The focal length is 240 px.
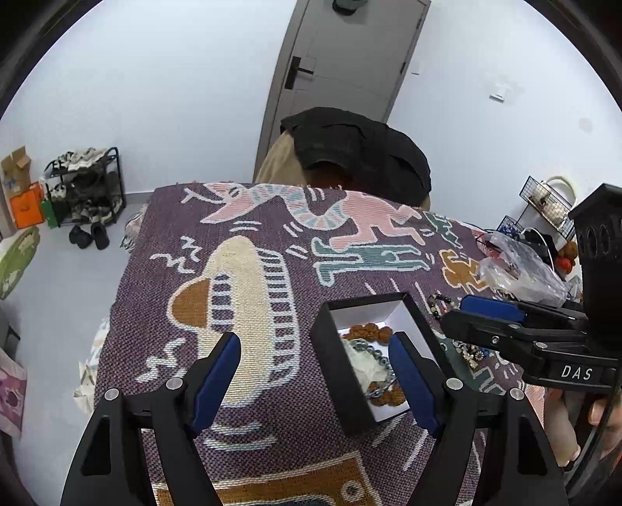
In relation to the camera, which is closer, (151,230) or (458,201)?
(151,230)

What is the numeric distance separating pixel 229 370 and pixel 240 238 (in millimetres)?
255

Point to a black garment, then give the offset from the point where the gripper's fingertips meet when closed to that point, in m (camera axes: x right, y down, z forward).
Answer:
(358, 152), offset (0.125, -0.362, 0.468)

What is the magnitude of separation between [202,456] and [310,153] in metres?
0.60

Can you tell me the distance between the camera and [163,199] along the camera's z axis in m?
0.33

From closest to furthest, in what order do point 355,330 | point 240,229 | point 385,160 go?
1. point 355,330
2. point 240,229
3. point 385,160

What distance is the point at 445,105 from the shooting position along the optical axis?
38.64 inches

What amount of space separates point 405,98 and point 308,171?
1355 millimetres

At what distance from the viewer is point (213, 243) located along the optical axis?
0.30m

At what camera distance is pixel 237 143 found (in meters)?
1.40

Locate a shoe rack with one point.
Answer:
(84, 183)

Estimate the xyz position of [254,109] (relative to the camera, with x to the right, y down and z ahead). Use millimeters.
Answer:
(-375, -1033, 1251)

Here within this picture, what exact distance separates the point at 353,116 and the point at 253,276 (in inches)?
23.33

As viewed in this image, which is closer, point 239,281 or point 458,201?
point 239,281

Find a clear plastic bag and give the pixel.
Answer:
(521, 269)

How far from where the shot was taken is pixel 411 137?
1.29 m

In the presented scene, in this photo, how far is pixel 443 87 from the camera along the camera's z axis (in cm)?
94.9

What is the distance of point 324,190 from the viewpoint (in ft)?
1.44

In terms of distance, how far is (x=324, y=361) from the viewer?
8.33 inches

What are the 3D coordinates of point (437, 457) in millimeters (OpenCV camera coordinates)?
(33, 50, 43)
